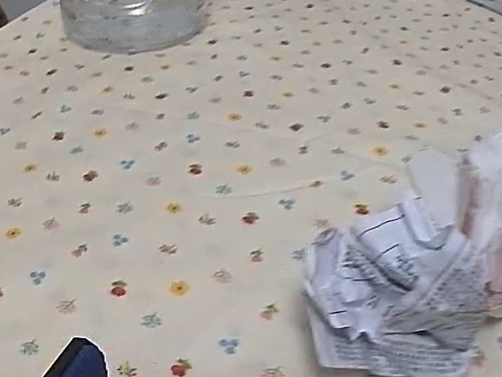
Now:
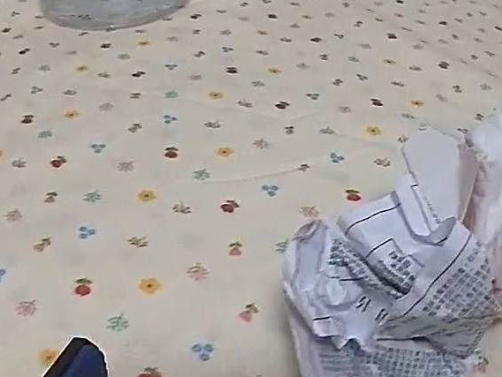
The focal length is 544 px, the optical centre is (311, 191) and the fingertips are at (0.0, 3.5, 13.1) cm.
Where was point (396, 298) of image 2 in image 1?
[402, 295]
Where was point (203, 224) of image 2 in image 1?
[226, 234]
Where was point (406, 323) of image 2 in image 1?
[410, 317]
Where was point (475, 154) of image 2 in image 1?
[471, 171]
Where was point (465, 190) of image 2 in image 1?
[462, 203]
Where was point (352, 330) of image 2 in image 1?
[364, 324]
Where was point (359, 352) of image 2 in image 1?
[369, 345]
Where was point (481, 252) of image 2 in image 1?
[475, 255]
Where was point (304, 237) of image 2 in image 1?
[322, 242]
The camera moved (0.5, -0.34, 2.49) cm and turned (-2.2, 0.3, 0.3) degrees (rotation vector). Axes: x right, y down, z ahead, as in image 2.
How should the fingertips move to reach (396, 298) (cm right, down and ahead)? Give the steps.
Match in image 1: (402, 295)
Lens distortion: small
Corrected for the turn = (402, 295) rotated by (2.2, -0.3, -0.3) degrees = (399, 273)
Shift in y = 273 − 298 = -25 px
Pixels from centre = 273 − 191 = 82 px
Depth = (focal length × move down − pixels from centre × move ahead) ÷ shift = (544 × (-0.34) − 82 × 2.49) ÷ (-25) = (-184.96 − 204.18) ÷ (-25) = -389.14 ÷ (-25) = 15.6 cm
Right of the camera = (x − centre x) × depth ÷ focal length = (396 − 311) × 15.6 ÷ 544 = 2.4 cm
Down from the camera = (y − centre y) × depth ÷ focal length = (298 − 191) × 15.6 ÷ 544 = 3.1 cm
From the fingertips = (right, down, depth) − fingertips = (2.4, 3.1, 15.6) − (0.0, 3.5, 13.1) = (2.4, -0.4, 2.5) cm
Between the fingers? no
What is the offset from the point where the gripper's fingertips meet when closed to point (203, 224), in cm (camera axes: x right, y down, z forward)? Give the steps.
Match in image 1: (226, 234)
Lens distortion: too large to triangulate
Depth ≈ 22.4 cm
Right of the camera = (x − centre x) × depth ÷ focal length = (203 − 311) × 22.4 ÷ 544 = -4.4 cm
Down from the camera = (y − centre y) × depth ÷ focal length = (224 − 191) × 22.4 ÷ 544 = 1.4 cm
From the fingertips = (right, down, depth) − fingertips = (-4.4, 1.4, 22.4) − (0.0, 3.5, 13.1) = (-4.4, -2.1, 9.3) cm
Between the fingers? no
